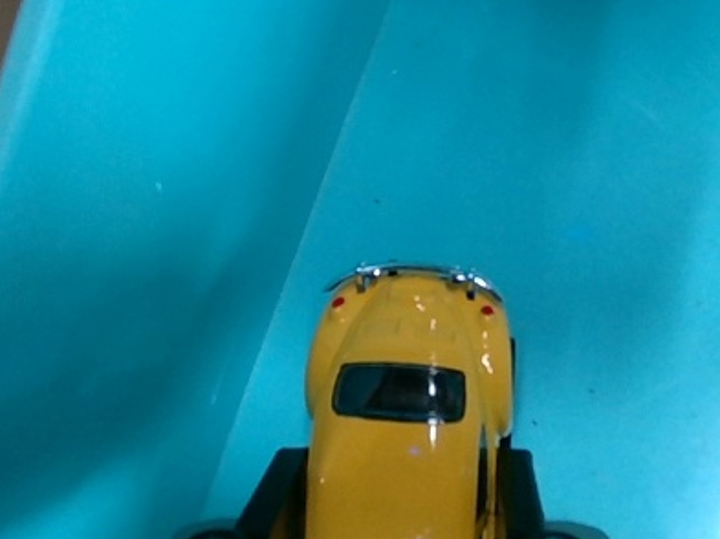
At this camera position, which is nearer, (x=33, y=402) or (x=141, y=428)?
(x=33, y=402)

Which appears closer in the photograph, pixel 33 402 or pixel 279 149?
pixel 33 402

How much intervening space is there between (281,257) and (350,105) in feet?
0.148

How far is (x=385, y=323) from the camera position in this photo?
15.2 centimetres

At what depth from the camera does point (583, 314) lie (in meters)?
0.178

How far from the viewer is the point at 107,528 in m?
0.171

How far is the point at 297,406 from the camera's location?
0.203 metres

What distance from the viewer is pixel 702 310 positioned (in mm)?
169

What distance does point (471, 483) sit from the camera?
13.8 centimetres

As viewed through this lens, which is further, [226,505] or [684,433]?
[226,505]

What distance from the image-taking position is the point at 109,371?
0.146 m

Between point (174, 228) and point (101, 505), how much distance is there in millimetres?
65

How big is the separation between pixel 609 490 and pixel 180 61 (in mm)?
143

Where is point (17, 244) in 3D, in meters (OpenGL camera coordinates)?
(-0.050, 0.004, -0.112)

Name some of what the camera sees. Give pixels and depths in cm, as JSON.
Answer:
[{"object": "yellow beetle car", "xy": [405, 472], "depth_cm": 13.9}, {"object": "turquoise bin", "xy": [138, 158], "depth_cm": 12.7}]

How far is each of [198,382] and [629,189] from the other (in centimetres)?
11.7

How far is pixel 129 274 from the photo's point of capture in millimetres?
139

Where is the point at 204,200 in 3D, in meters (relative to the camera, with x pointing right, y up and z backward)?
(-0.032, 0.014, -0.151)
